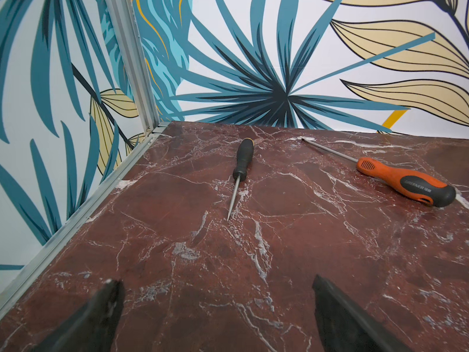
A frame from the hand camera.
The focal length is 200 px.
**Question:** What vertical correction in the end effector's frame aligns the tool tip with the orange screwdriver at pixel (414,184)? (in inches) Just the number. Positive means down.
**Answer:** 1.1

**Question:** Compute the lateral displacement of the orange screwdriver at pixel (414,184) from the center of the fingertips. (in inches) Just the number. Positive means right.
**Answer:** 9.5

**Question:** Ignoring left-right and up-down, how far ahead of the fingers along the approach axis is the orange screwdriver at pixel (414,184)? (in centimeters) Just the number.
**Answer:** 14.7

